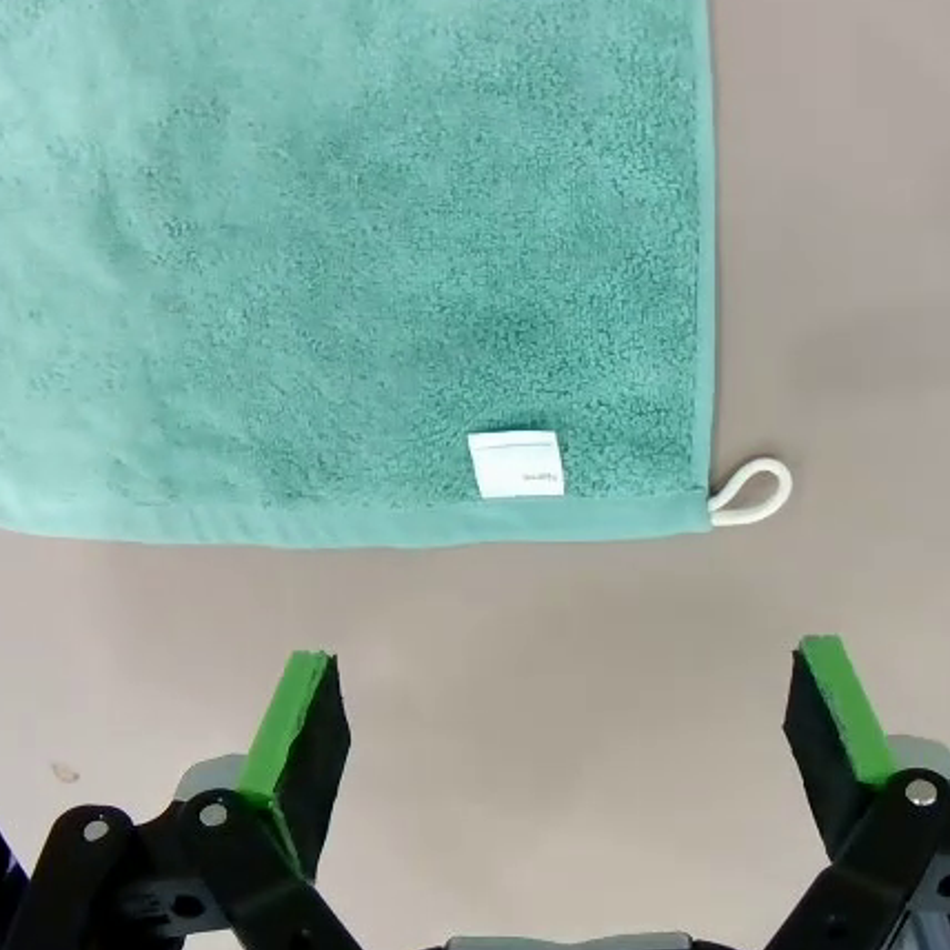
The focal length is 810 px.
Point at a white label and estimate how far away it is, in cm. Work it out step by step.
Position in the image: (516, 462)
Edge pixels: (474, 466), (561, 462)
Size in pixels = sqrt((561 - 474)**2 + (466 - 462)**2) = 87 px
Actual size ~ 3.2 cm
Depth = focal length * actual size / size in pixels = 810 * 3.2 / 87 = 29.8 cm
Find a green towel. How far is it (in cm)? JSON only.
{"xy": [298, 194], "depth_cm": 25.7}
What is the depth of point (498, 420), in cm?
28.6
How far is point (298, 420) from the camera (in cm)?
28.9
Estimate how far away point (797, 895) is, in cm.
38.8
